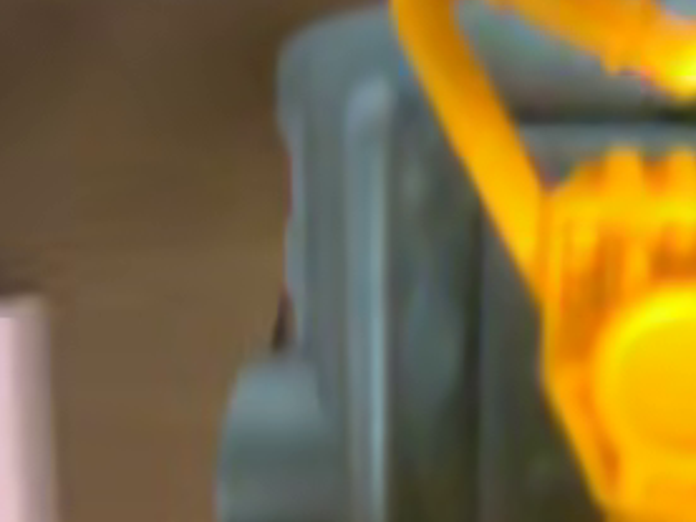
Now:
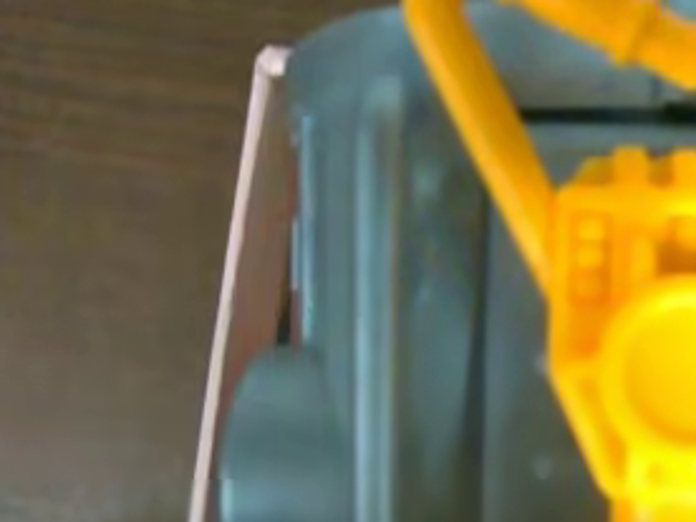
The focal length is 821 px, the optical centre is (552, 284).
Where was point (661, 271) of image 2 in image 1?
moved
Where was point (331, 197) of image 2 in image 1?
moved
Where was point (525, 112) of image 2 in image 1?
moved
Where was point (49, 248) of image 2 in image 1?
out of view
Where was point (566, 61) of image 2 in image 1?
moved
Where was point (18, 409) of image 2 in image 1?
out of view
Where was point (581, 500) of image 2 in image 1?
moved
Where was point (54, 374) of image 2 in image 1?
out of view
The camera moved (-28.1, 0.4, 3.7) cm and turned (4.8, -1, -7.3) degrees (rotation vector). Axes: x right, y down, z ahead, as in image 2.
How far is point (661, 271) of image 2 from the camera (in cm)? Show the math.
Same point in image 1: it moved, so can't triangulate
Depth by eye ≈ 5.6 cm
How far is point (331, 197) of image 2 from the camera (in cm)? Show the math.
Same point in image 1: it moved, so can't triangulate
Depth by eye ≈ 6.6 cm
